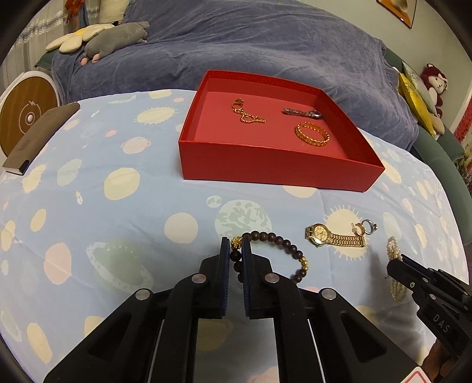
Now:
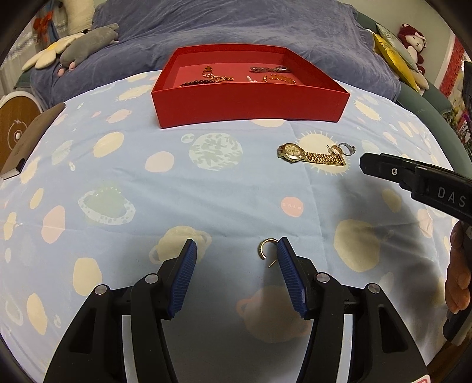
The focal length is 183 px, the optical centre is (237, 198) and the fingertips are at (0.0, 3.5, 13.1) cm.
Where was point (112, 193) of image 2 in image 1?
[127, 255]
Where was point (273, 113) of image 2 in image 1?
[306, 181]
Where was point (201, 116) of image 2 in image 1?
[231, 175]
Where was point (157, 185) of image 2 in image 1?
[179, 258]
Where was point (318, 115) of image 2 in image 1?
[349, 185]
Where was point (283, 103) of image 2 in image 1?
[318, 174]
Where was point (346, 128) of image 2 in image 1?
[371, 199]
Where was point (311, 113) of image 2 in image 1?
[343, 184]
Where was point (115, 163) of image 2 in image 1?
[130, 215]
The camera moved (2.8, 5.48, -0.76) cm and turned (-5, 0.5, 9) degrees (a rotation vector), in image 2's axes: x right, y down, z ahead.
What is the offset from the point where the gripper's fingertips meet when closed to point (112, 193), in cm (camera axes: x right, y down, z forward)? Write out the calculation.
In image 1: (127, 255)
Lens distortion: too large to triangulate
Depth by eye ≈ 14.1 cm
Right of the camera ≈ -11.5 cm
Down from the camera ≈ -0.4 cm
Offset = (right, down, depth) - fingertips = (-11.5, -0.4, 14.1) - (0.0, 3.5, 13.1) = (-11.5, -3.9, 1.0) cm
If I closed now, would that point be between the fingertips? no
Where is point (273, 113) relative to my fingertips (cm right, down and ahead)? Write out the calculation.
In image 1: (306, 181)
Lens distortion: too large to triangulate
Depth by eye ≈ 19.9 cm
Right of the camera ≈ 4.3 cm
Down from the camera ≈ -10.1 cm
Offset = (right, down, depth) - fingertips = (4.3, -10.1, 19.9) - (0.0, 3.5, 13.1) = (4.3, -13.6, 6.8) cm
If I closed now, would that point be between the fingertips? no
